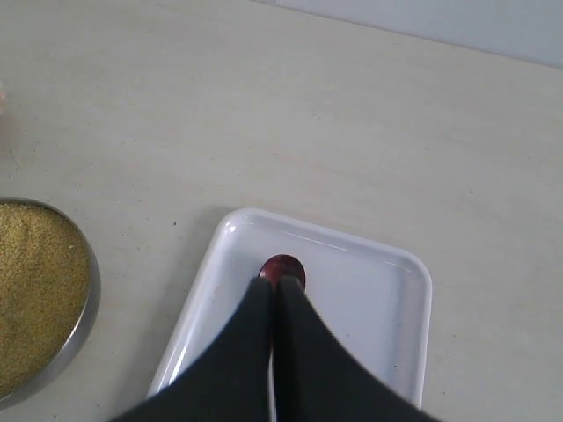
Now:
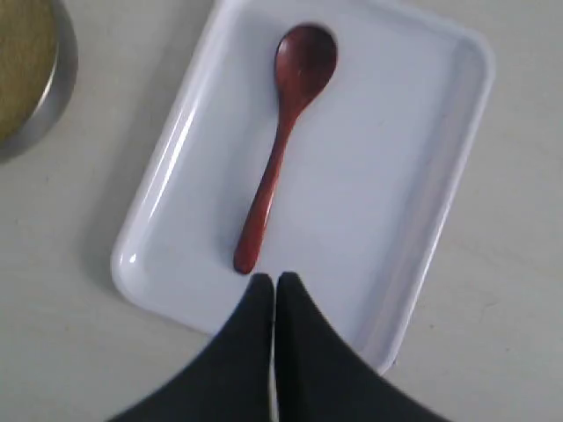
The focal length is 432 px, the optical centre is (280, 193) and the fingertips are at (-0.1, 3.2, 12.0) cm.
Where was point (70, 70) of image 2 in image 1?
[94, 308]
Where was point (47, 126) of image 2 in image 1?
[67, 362]
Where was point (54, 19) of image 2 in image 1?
[87, 271]
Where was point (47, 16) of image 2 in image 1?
[82, 267]
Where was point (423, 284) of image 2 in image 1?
out of view
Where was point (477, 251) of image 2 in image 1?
out of view
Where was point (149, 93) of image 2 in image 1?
[154, 322]
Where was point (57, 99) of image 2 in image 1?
[81, 335]
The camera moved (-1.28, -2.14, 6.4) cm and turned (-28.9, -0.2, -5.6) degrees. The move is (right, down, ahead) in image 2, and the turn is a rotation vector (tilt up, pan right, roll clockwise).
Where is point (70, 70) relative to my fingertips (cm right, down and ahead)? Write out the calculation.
In image 1: (94, 308)
Lens distortion: small
Corrected for the turn = (94, 308) rotated by (28.9, 0.2, 5.6) degrees = (95, 67)
Parallax in x = 95 - 70 = 25 px
Pixels from centre = 95 - 280 = -185 px
Depth = (focal length * move right - pixels from centre * move ahead) / parallax = (432 * (-1.28) - (-185) * 6.4) / 25 = (-552.96 - (-1184)) / 25 = 631.04 / 25 = 25.2 cm
Right of the camera ≈ -12.0 cm
Down from the camera ≈ -7.0 cm
Offset = (right, down, depth) - fingertips = (-12.0, -7.0, 25.2) - (-0.1, 3.2, 12.0) = (-11.9, -10.2, 13.2) cm
Would closing now pinch that exact spot? no
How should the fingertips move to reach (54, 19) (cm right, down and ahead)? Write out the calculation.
In image 1: (87, 271)
Lens distortion: small
Corrected for the turn = (87, 271) rotated by (28.9, 0.2, 5.6) degrees = (83, 27)
Parallax in x = 83 - 54 = 29 px
Pixels from centre = 83 - 280 = -197 px
Depth = (focal length * move right - pixels from centre * move ahead) / parallax = (432 * (-1.28) - (-197) * 6.4) / 29 = (-552.96 - (-1260.8)) / 29 = 707.84 / 29 = 24.4 cm
Right of the camera ≈ -12.6 cm
Down from the camera ≈ -9.7 cm
Offset = (right, down, depth) - fingertips = (-12.6, -9.7, 24.4) - (-0.1, 3.2, 12.0) = (-12.5, -12.9, 12.4) cm
Would closing now pinch that exact spot? no
